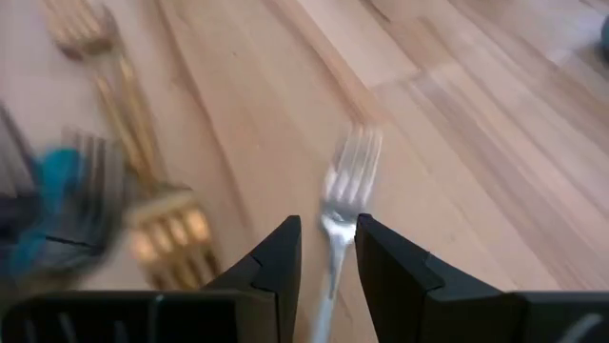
fingertips to the silver fork at (347,194) along approach axis:
0.040 m
the silver fork at (347,194) left or right of hand:
right
